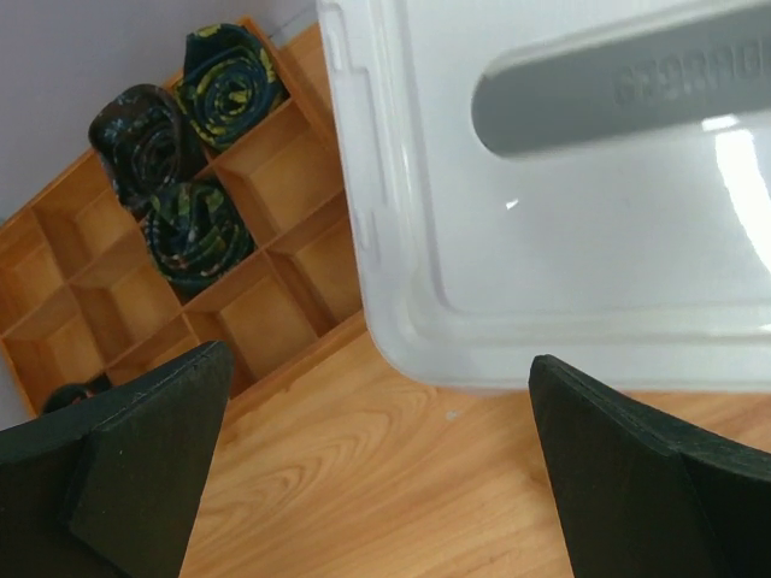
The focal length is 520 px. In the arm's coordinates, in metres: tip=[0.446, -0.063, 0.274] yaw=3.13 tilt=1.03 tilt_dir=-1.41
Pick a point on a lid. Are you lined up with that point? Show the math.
Lid: pixel (610, 153)
Where the gripper would land if it went straight down: (444, 362)
Error right in the image ≈ 0.077 m
Error up in the image ≈ 0.094 m
Image right, in the arm's axes = (cos(yaw), sin(yaw)) = (cos(3.13), sin(3.13)) = (-1.000, 0.012)
Image up, in the arm's axes = (-sin(yaw), cos(yaw)) = (-0.012, -1.000)
Move = error right × image right + error up × image up = 0.077 × (-1.000, 0.012) + 0.094 × (-0.012, -1.000) = (-0.078, -0.093) m
New position = tip + move = (0.446, -0.063) + (-0.078, -0.093) = (0.368, -0.156) m
Distance to move = √((-0.078)² + (-0.093)²) = 0.121 m
Lined up (within 0.02 m)? 0.121 ≥ 0.02, so no
